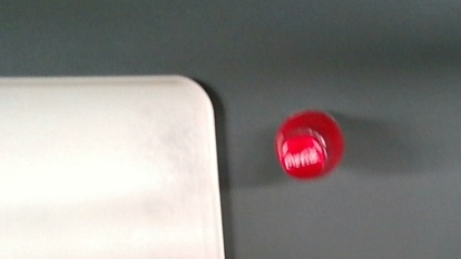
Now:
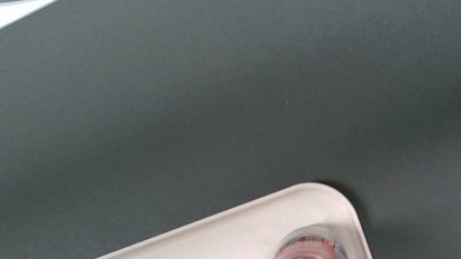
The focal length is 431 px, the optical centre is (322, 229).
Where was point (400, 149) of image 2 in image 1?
[260, 78]
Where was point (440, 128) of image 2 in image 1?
[292, 73]
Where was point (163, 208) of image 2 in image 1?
[73, 59]
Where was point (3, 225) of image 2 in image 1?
out of view
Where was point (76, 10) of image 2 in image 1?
out of view
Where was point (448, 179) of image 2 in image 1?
[287, 112]
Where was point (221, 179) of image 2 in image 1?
[123, 53]
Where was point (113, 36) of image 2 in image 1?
out of view
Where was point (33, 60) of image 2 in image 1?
out of view
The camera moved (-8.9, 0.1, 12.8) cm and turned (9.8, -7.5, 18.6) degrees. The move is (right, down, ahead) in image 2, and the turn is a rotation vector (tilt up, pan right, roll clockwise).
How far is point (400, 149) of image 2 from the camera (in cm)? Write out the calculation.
Match in image 1: (260, 78)
Lens distortion: small
With the camera's turn undone = (260, 78) rotated by (-9.8, 7.5, -18.6) degrees = (286, 174)
Parallax in x = 286 - 400 = -114 px
Pixels from centre = 286 - 322 = -36 px
Depth = (focal length * move right - pixels from centre * move ahead) / parallax = (431 * (-8.9) - (-36) * 12.8) / (-114) = (-3835.9 - (-460.8)) / (-114) = -3375.1 / (-114) = 29.6 cm
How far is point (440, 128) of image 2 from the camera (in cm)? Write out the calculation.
Match in image 1: (292, 73)
Lens distortion: small
With the camera's turn undone = (292, 73) rotated by (-9.8, 7.5, -18.6) degrees = (313, 160)
Parallax in x = 313 - 440 = -127 px
Pixels from centre = 313 - 322 = -9 px
Depth = (focal length * move right - pixels from centre * move ahead) / parallax = (431 * (-8.9) - (-9) * 12.8) / (-127) = (-3835.9 - (-115.2)) / (-127) = -3720.7 / (-127) = 29.3 cm
